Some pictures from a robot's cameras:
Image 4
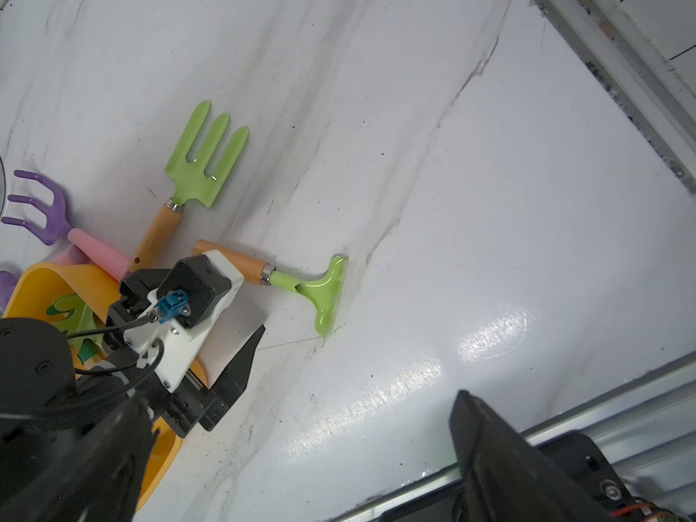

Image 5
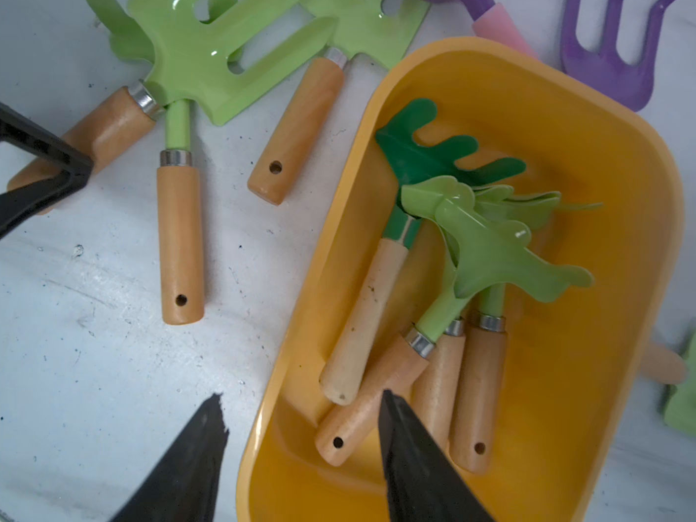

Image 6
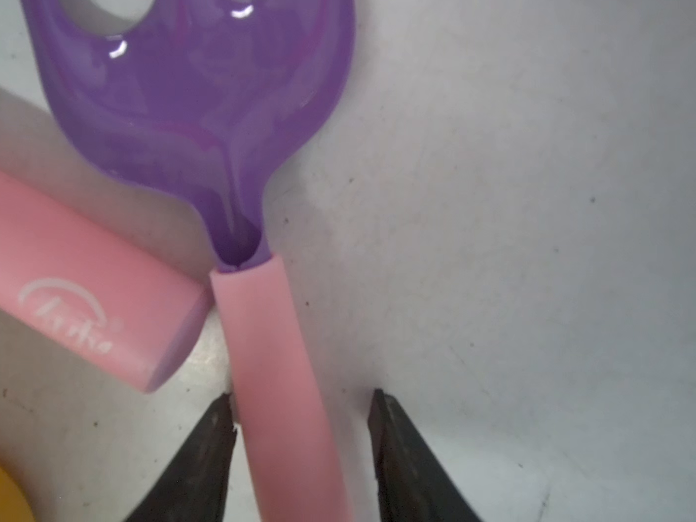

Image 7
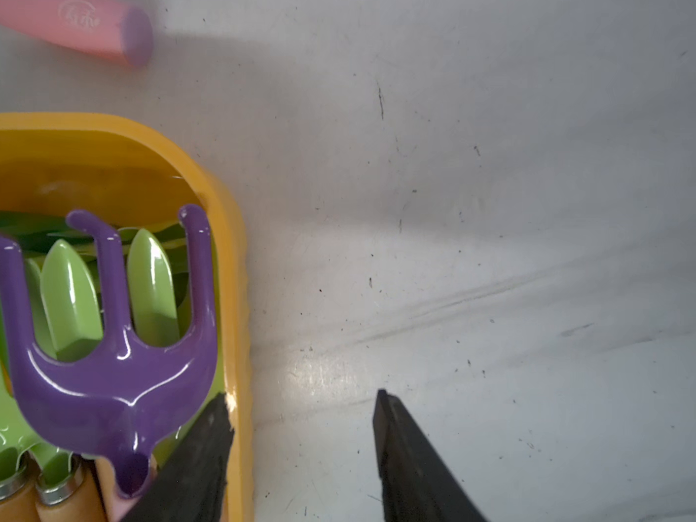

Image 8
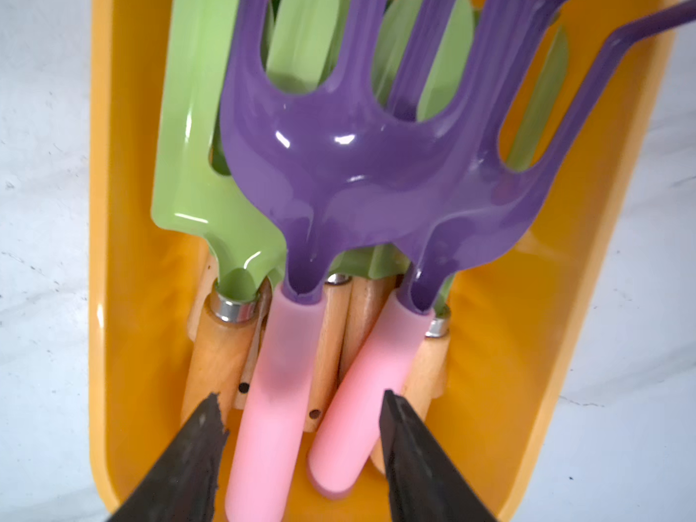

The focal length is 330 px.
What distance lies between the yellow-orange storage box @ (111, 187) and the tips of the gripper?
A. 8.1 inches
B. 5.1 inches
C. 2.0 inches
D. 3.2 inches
D.
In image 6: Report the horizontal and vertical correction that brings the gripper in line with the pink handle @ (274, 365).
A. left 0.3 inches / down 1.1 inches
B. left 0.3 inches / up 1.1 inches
B.
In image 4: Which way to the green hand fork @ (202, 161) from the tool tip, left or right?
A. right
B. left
B.
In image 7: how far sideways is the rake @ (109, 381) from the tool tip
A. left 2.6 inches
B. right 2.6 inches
A.
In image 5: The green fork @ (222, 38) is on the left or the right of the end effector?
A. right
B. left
B.
